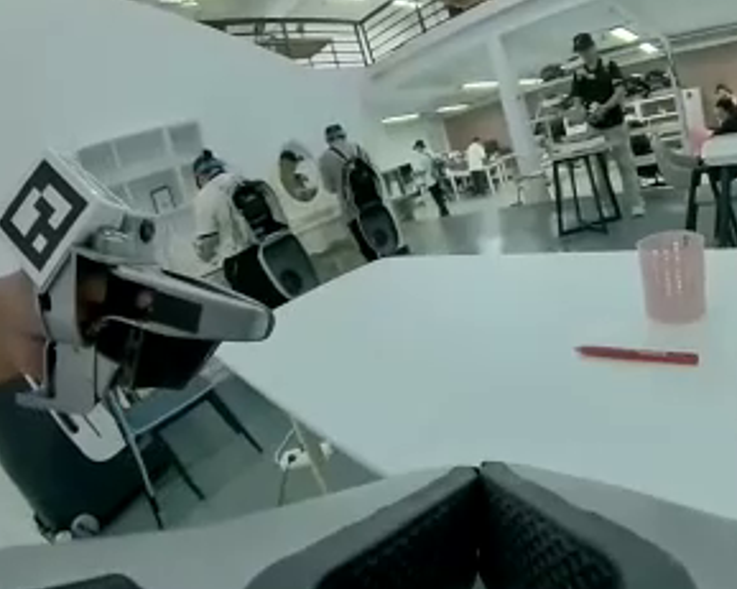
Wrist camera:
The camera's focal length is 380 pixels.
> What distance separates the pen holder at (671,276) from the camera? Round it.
0.4 m.
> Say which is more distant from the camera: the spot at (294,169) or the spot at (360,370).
The spot at (294,169).
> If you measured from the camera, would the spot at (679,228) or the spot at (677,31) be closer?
The spot at (679,228).
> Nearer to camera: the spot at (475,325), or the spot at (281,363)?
The spot at (475,325).
